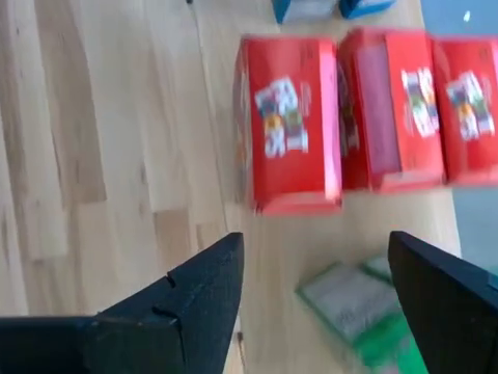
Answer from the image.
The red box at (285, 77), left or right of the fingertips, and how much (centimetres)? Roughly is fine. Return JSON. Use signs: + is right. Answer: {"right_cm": -1}
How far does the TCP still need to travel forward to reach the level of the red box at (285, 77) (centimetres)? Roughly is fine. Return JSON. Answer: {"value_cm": 4}
